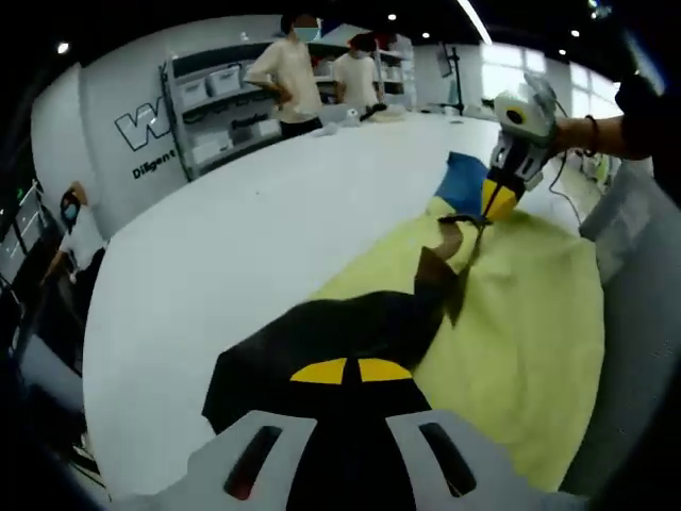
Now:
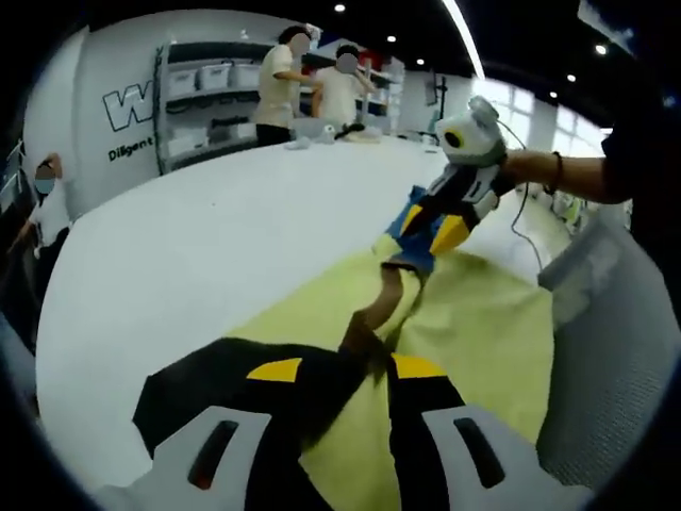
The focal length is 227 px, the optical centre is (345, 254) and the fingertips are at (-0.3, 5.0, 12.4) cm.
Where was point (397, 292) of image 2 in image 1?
[457, 238]
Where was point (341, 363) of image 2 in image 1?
[419, 304]
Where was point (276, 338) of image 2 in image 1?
[356, 291]
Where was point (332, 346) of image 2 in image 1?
[407, 290]
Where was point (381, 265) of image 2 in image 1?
[438, 221]
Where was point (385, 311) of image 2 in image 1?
[451, 250]
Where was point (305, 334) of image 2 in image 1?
[382, 284]
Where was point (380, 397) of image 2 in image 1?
[460, 336]
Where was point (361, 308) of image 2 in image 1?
[428, 247]
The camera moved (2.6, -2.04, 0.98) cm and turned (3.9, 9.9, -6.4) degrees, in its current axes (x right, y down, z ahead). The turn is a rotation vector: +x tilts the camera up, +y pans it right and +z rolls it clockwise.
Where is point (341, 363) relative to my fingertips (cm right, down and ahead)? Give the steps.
Same point in image 1: (419, 304)
Lens distortion: too large to triangulate
Depth by eye ~ 14.1 cm
Right of the camera ~ -0.3 cm
Down from the camera ~ 7.4 cm
Offset = (right, down, depth) - fingertips = (-0.3, 7.4, 14.1) - (-0.3, 5.0, 12.4) = (0.0, 2.4, 1.7) cm
If I closed now, would that point be between the fingertips? no
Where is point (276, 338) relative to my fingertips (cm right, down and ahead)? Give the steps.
Same point in image 1: (356, 291)
Lens distortion: too large to triangulate
Depth by eye ~ 17.4 cm
Right of the camera ~ -5.8 cm
Down from the camera ~ 6.9 cm
Offset = (right, down, depth) - fingertips = (-5.8, 6.9, 17.4) - (-0.3, 5.0, 12.4) = (-5.5, 1.9, 5.0) cm
If I closed now, would that point be between the fingertips? no
